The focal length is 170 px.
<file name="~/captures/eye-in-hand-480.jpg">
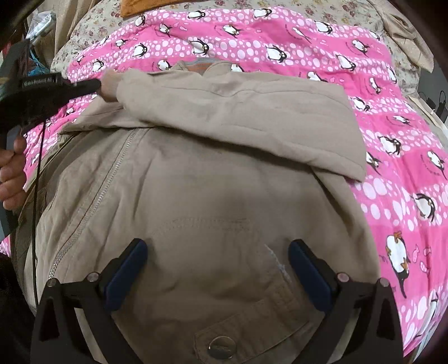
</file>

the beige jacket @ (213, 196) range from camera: 12.4 cm
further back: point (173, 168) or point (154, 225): Point (173, 168)
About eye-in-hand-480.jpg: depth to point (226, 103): 14.0 cm
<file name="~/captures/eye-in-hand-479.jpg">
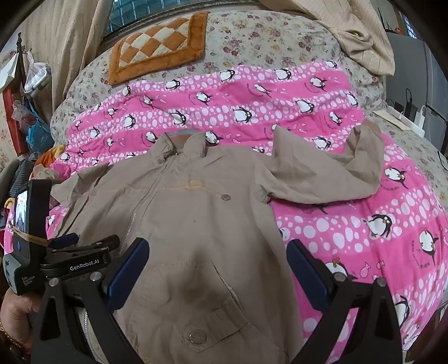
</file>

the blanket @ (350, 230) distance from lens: 17.8 cm
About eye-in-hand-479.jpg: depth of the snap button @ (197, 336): 11.7 cm
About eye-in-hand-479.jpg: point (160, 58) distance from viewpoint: 43.5 cm
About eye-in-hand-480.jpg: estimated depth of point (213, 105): 14.2 cm
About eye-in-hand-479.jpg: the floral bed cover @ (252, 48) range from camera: 40.2 cm
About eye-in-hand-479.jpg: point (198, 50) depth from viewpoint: 41.2 cm
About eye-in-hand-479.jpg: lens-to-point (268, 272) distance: 16.4 cm
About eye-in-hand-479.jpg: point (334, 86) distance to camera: 35.1 cm
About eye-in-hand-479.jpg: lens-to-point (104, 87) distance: 50.1 cm
